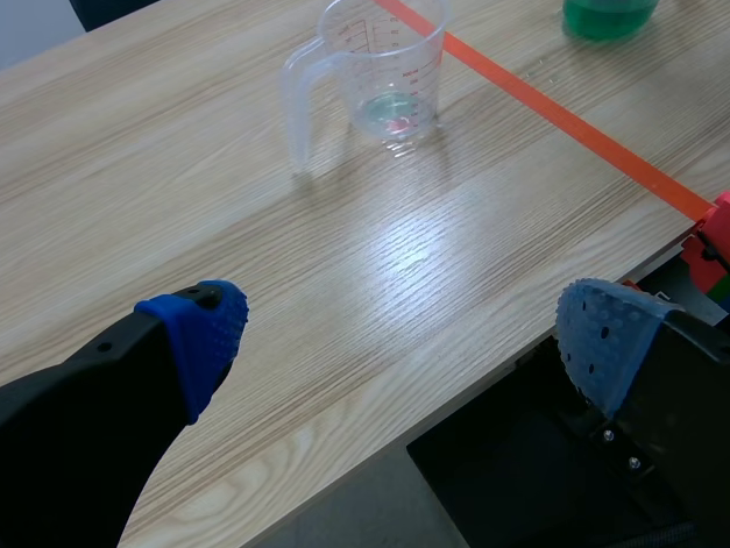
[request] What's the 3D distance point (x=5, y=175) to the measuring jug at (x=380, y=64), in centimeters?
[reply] 36.8
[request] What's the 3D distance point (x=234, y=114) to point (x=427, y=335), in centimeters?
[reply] 28.3
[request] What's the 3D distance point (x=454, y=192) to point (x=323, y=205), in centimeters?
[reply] 9.9
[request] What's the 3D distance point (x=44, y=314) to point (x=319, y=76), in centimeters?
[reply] 26.4
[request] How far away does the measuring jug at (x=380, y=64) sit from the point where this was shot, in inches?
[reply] 12.1
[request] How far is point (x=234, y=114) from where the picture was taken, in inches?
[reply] 16.7
